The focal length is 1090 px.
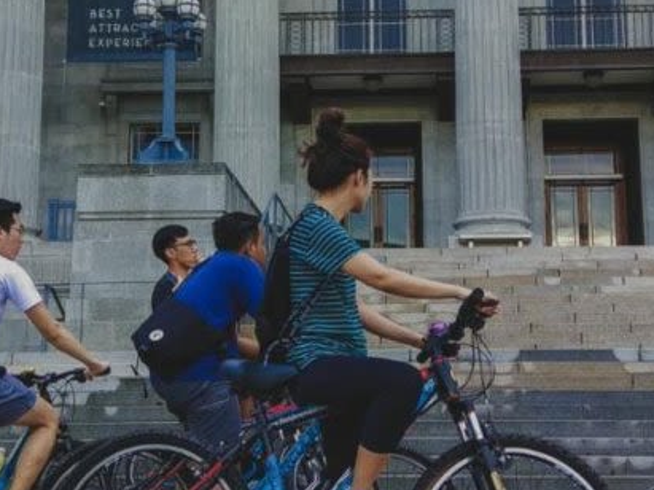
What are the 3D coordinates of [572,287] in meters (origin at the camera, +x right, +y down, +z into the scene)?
(3.54, 0.61, 15.71)

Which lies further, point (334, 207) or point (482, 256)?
point (482, 256)

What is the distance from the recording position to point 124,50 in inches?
792

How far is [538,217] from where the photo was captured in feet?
76.3

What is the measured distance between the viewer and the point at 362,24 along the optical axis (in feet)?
79.0

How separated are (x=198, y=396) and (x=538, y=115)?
19653mm

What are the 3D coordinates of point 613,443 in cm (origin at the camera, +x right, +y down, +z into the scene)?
(254, 176, 964)

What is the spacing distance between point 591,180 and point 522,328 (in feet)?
33.5

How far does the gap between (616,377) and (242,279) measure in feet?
24.5

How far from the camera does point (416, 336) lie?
4147 mm

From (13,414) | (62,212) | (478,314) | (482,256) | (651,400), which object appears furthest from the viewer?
(62,212)

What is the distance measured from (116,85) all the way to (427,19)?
6921mm

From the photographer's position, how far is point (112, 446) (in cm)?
390

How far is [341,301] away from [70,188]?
2024 centimetres

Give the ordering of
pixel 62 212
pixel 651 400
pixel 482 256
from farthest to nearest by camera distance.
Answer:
pixel 62 212, pixel 482 256, pixel 651 400

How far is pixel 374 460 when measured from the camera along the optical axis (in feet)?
12.4

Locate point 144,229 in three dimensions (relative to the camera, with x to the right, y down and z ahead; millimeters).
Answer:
(-2183, -180, 12987)

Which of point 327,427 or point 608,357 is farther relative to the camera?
point 608,357

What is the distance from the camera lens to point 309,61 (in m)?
22.4

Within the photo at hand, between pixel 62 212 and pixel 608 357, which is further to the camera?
pixel 62 212

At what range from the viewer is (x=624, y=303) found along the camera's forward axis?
15.1m

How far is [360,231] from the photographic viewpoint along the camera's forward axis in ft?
78.2

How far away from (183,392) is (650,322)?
36.3 feet
